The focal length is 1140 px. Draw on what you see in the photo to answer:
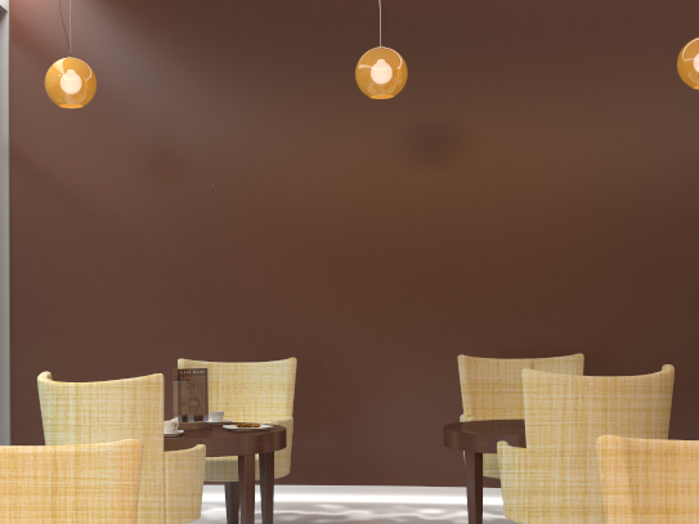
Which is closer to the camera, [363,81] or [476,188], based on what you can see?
[363,81]

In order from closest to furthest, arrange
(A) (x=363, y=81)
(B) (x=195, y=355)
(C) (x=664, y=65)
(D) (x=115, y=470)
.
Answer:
(D) (x=115, y=470), (A) (x=363, y=81), (C) (x=664, y=65), (B) (x=195, y=355)

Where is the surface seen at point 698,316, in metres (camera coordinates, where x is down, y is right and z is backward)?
(0.34, 2.19, -7.35)

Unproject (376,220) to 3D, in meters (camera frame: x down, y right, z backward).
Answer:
(-0.28, 0.18, -7.92)

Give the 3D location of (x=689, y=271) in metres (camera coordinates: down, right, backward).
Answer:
(0.06, 2.15, -7.38)

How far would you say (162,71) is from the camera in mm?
8090

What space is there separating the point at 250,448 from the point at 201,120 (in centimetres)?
321

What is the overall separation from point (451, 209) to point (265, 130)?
1414 mm

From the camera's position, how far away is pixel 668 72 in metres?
7.48

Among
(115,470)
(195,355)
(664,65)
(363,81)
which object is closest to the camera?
(115,470)

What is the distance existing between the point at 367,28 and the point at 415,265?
169cm

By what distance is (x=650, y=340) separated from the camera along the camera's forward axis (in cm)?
745

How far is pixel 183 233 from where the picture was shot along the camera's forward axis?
803 cm

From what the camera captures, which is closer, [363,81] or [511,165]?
[363,81]

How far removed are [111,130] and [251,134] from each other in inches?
39.9

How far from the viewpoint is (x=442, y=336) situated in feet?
25.6

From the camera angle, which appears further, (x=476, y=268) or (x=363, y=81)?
(x=476, y=268)

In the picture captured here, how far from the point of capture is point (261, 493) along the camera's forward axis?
6.11m

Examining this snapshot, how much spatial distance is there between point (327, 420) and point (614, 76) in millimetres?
2995

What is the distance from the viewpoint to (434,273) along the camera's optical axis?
7.85 m

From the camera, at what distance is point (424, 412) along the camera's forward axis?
7812mm

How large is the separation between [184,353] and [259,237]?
3.19ft

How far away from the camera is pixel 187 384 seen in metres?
5.88
